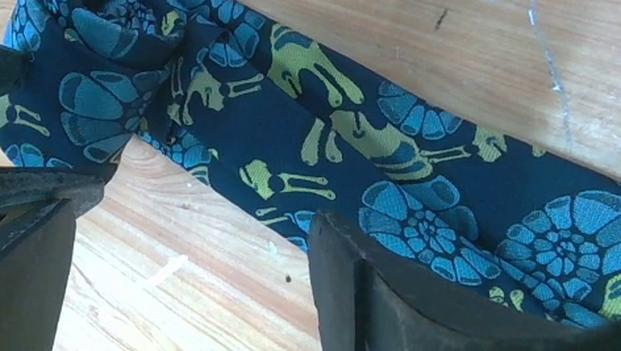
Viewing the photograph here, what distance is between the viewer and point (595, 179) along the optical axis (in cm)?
17.0

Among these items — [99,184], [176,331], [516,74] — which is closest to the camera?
[99,184]

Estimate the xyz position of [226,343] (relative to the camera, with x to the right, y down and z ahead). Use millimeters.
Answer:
(-34, 68, 228)

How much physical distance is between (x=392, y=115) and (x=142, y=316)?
0.14 m

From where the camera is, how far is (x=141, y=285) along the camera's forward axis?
0.24m

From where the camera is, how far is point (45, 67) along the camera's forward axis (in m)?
0.16

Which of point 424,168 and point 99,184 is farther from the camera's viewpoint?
point 424,168

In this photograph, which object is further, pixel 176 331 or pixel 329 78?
pixel 176 331

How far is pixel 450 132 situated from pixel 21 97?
0.13 meters

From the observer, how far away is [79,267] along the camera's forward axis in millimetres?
247

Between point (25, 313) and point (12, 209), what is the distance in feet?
0.10

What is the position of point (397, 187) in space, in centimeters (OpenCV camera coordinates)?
(2.6, 0.3, 18.4)

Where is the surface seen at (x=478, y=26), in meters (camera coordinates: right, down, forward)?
(0.048, -0.044, 0.174)

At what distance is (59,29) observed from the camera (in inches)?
6.19

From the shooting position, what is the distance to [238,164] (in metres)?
0.19

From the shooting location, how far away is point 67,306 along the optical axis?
0.26 m

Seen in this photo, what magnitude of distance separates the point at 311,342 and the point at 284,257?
0.03 meters

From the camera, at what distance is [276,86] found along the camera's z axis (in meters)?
0.18

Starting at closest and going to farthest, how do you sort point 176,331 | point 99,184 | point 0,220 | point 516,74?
1. point 0,220
2. point 99,184
3. point 516,74
4. point 176,331

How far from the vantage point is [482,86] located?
17.7 cm

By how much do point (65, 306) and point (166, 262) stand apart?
67 millimetres

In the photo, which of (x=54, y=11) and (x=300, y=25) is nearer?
(x=54, y=11)

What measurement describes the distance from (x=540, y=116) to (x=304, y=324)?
0.11 metres
